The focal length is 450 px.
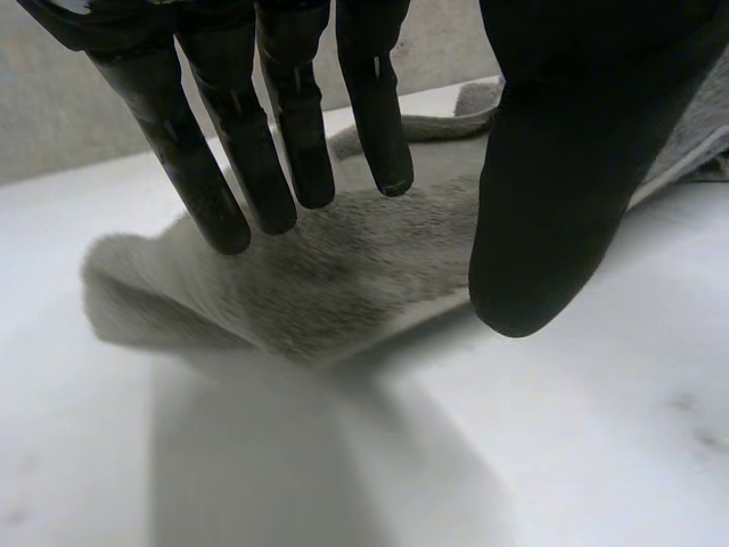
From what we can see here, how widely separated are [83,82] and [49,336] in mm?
405

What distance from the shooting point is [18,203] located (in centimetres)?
53.4

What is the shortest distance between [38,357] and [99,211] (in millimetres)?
233

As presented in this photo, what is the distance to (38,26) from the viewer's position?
54.1 cm

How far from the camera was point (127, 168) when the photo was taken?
0.60 metres

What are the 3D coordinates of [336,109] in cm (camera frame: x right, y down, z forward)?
(-4.7, -27.2, 72.5)

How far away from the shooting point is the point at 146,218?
48.4 cm

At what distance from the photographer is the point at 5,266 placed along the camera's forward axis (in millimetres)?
415

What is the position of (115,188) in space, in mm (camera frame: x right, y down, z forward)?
(-309, -110, 549)

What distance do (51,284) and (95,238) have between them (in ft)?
0.27

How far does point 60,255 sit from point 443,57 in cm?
64.7

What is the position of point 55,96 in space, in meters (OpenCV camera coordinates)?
(-0.403, -0.235, 0.575)

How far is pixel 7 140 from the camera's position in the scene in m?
0.57

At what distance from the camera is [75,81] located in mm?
577

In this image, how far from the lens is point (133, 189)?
54.5 cm

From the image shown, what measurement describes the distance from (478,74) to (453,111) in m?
0.21

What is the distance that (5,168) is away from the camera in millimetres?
586

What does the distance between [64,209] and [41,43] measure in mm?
218
